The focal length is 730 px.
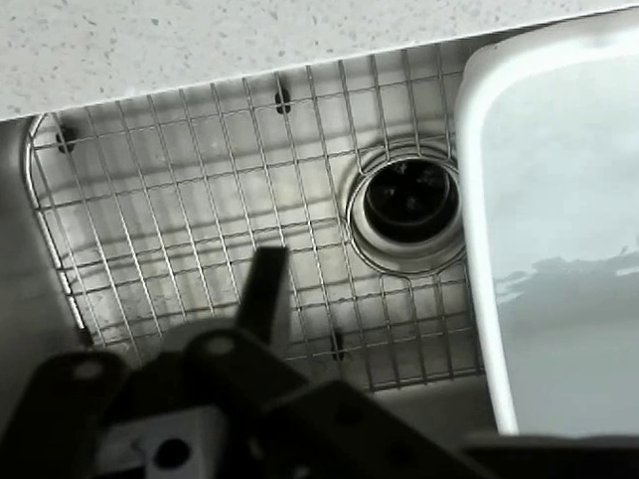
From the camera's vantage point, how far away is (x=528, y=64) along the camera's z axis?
1.371 ft

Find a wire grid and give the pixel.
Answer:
(183, 187)

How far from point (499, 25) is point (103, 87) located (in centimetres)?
21.1

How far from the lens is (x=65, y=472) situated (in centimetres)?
9.0

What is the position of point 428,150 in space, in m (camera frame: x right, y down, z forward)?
(0.104, -0.085, 0.684)

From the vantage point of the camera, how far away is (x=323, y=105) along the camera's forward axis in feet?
2.180

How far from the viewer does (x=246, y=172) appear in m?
0.692

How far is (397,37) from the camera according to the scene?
372mm

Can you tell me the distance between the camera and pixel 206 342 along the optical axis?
117 mm

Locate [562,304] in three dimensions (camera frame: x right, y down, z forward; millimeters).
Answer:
(231, 62, 688)

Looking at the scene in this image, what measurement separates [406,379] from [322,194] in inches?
9.58

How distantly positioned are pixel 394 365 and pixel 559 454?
28.35 inches

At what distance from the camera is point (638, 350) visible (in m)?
0.683

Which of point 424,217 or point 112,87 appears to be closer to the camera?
point 112,87

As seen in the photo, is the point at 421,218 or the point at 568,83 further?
the point at 421,218

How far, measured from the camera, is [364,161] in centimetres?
69.2

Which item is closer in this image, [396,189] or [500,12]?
[500,12]

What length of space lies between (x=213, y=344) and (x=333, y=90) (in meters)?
0.562
